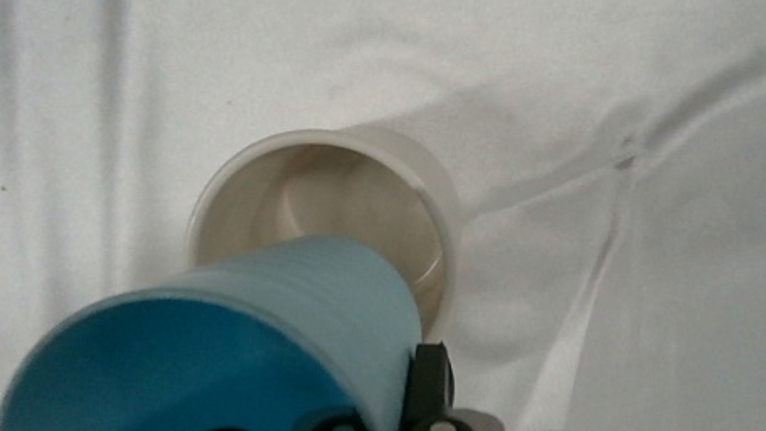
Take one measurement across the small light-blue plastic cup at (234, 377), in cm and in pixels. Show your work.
True size ≈ 8.4 cm
Opposite edges: (11, 385), (406, 371)
Size in pixels = √((406 − 11)² + (385 − 371)²) = 395 px
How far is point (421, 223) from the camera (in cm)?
30.0
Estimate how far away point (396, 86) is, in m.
0.30
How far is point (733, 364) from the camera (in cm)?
29.6
